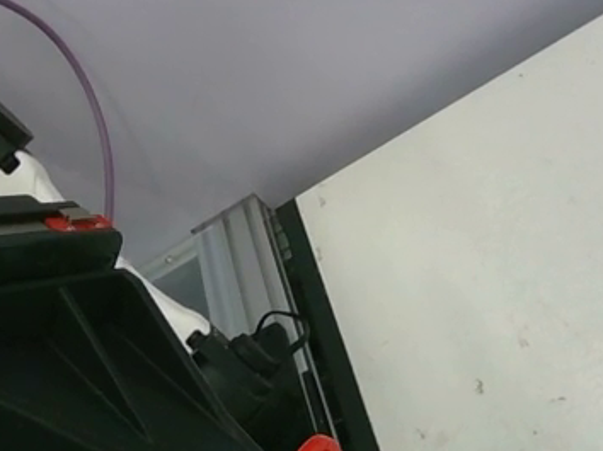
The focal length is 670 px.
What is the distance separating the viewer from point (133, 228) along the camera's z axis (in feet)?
2.347

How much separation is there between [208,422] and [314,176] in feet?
1.792

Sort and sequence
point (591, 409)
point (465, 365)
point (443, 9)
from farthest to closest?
point (443, 9) → point (465, 365) → point (591, 409)

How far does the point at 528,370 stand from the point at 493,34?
30.2 centimetres

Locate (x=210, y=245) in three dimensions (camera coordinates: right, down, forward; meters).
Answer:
(-0.092, 0.021, 0.671)

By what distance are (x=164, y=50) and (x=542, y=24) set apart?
339 mm

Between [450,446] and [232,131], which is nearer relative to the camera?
[450,446]

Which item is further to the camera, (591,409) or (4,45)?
(4,45)

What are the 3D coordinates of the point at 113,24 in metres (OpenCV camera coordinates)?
(-0.151, -0.161, 0.527)

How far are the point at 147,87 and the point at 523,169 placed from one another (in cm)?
32.5

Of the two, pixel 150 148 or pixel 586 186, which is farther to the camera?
pixel 150 148

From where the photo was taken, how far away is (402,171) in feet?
2.047

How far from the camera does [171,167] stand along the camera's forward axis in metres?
0.656

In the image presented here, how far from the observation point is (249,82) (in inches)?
23.35

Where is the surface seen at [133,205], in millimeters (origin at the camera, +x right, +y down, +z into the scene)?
(-175, -21, 689)

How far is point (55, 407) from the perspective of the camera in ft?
0.444

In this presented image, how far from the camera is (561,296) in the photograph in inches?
19.68

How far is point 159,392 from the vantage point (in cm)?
15.3

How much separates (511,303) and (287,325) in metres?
0.180

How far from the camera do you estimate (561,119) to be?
0.564m

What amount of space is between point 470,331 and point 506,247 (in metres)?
0.073

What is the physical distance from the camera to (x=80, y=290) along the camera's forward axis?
0.497ft

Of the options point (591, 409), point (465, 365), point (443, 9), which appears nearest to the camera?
point (591, 409)
